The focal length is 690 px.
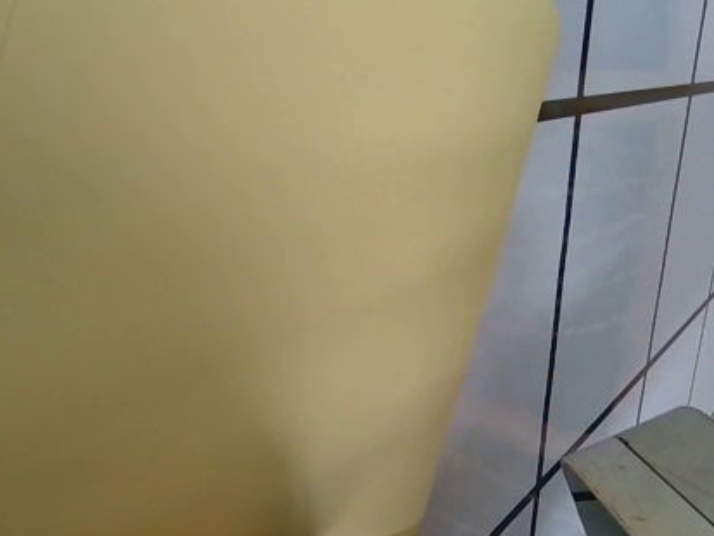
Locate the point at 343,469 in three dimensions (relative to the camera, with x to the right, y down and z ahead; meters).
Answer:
(-0.002, 0.032, 0.107)

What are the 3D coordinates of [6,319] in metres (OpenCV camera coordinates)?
(-0.031, 0.005, 0.059)

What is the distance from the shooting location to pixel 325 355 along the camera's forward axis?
9.8 cm

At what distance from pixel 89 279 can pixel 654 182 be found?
0.197 meters

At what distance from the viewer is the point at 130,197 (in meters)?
0.067

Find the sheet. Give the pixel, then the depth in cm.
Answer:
(227,249), 7.9 cm

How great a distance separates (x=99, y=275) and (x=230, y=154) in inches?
0.82

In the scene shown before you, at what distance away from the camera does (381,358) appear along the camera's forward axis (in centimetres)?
11.0

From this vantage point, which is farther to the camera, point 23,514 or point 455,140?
point 455,140

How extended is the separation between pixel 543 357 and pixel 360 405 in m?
0.078

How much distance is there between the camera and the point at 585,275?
185 mm

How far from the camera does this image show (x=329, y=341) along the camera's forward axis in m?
0.098

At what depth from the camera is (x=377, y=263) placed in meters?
0.105

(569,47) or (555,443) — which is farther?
(555,443)

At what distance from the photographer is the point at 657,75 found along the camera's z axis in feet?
0.668

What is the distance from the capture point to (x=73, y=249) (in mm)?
63

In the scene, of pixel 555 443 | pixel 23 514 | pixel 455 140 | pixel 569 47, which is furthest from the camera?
pixel 555 443
